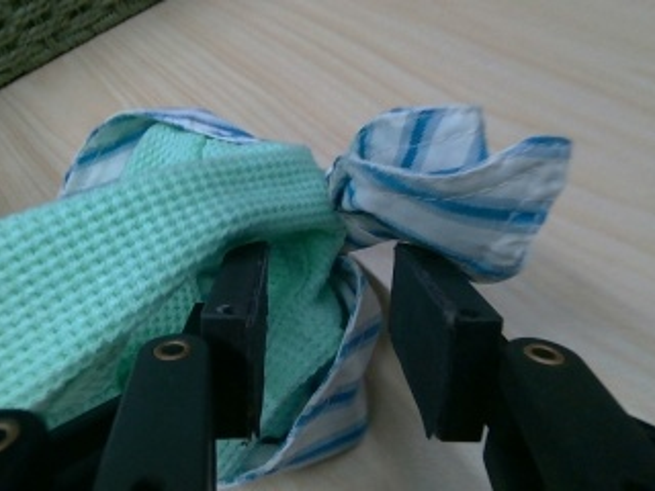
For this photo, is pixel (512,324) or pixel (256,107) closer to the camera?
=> pixel (512,324)
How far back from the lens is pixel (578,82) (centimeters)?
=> ~19 centimeters
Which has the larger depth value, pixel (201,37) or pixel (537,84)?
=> pixel (201,37)
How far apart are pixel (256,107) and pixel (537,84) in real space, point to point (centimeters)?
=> ~12 centimeters
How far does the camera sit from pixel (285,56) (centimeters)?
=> ~22 centimeters
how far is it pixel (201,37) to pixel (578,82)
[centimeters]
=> ~19 centimeters
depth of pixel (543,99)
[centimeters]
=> ~19 centimeters
